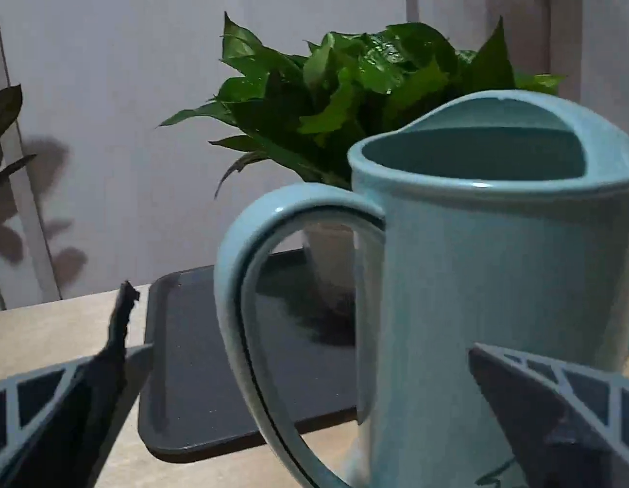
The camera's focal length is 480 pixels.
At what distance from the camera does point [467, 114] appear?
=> About 20.0cm.
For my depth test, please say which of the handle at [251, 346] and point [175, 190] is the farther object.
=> Point [175, 190].
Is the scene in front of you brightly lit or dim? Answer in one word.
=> Dim
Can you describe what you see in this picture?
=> A pale blue-green pitcher stands close to my gripper, with a leafy green potted plant and a dark tray behind it on a light wooden table.
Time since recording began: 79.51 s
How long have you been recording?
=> 79.51 seconds
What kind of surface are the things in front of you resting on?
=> A light wooden tabletop
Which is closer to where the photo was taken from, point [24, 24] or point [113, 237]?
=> Point [24, 24].
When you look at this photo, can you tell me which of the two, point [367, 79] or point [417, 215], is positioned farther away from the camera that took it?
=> Point [367, 79].
